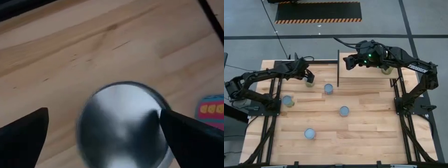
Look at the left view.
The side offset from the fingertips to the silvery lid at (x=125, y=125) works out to 0.4 inches right.
